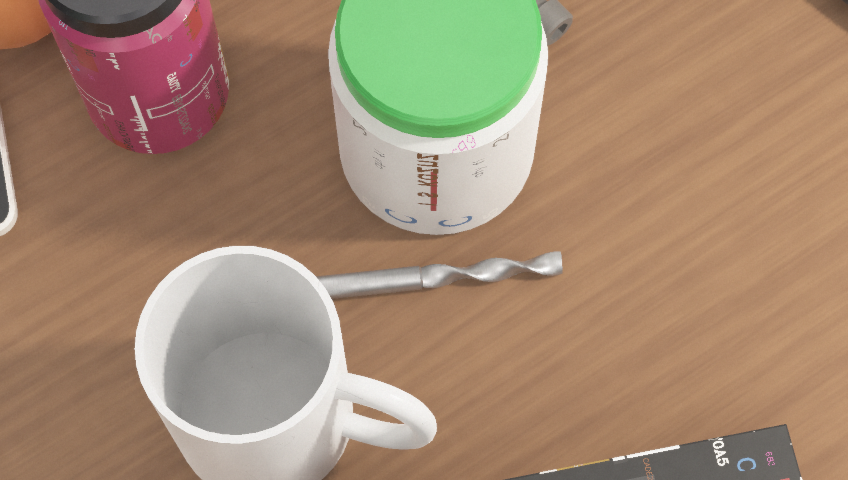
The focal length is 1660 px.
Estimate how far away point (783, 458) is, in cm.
63.3
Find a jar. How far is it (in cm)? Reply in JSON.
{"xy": [437, 106], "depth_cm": 60.6}
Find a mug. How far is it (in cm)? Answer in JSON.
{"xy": [259, 370], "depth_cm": 68.3}
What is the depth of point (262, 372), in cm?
68.2
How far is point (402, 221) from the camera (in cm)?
69.4
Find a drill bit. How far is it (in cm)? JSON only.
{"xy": [435, 275], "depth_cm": 69.4}
